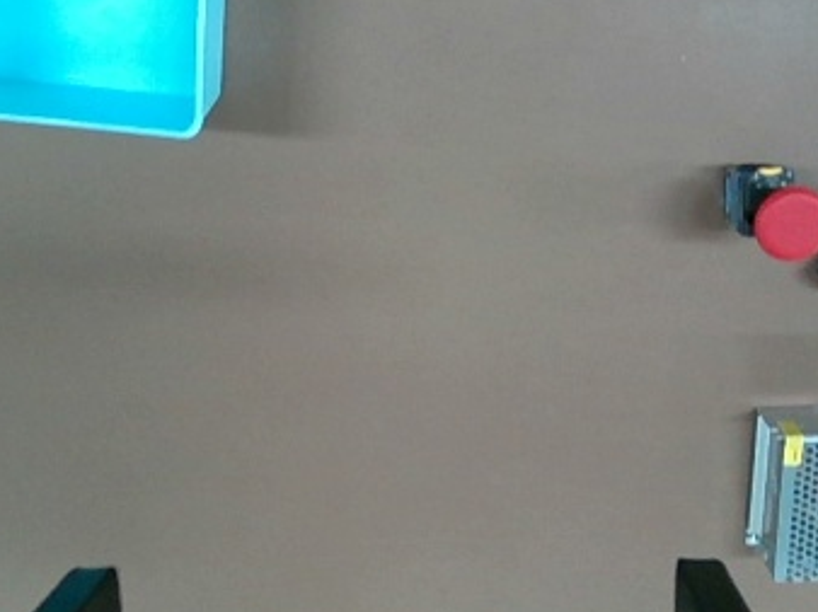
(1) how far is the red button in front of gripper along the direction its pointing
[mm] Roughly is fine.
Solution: 308
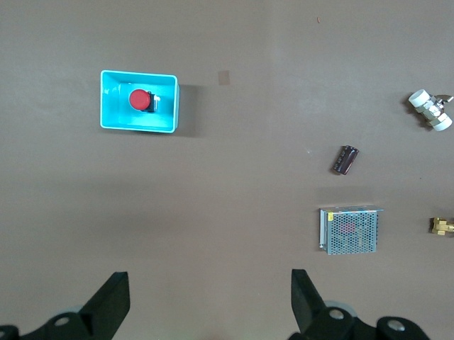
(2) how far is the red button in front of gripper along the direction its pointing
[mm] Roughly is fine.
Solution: 364
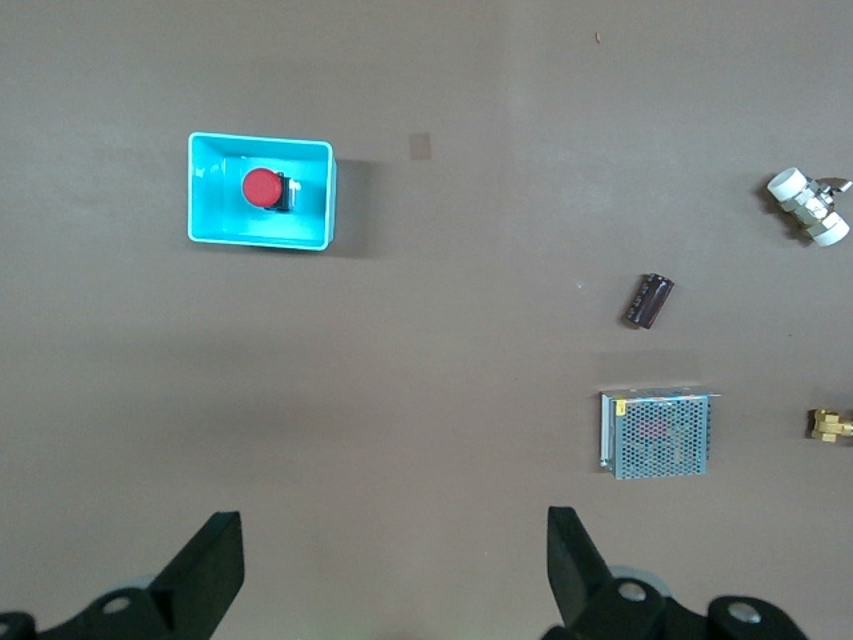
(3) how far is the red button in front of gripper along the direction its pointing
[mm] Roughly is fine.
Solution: 363
